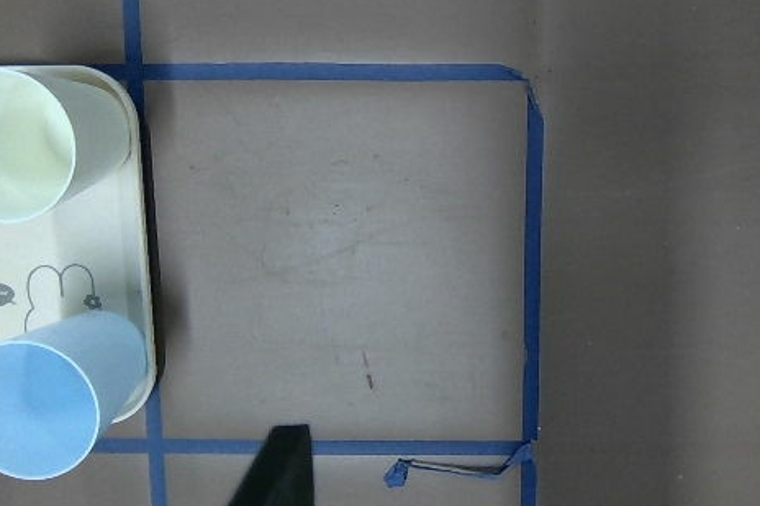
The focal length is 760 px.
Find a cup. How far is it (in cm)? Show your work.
Pixel: (46, 392)
Edges: (32, 330), (79, 462)
Size in the image = √((79 − 32)² + (462 − 330)²) = 140 px
Physical size ≈ 7.5 cm
Depth = focal length × physical size ÷ size in the image = 760 × 7.5 ÷ 140 = 40.7 cm
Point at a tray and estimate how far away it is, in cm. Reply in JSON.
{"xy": [56, 266], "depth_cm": 47.1}
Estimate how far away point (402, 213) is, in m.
0.47
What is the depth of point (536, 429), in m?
0.48
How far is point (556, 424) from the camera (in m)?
0.48
